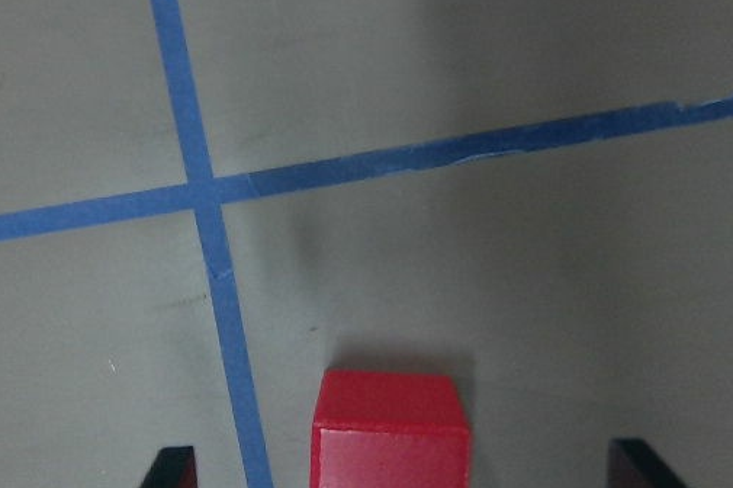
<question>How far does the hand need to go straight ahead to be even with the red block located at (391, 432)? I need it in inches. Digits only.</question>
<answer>1.8</answer>
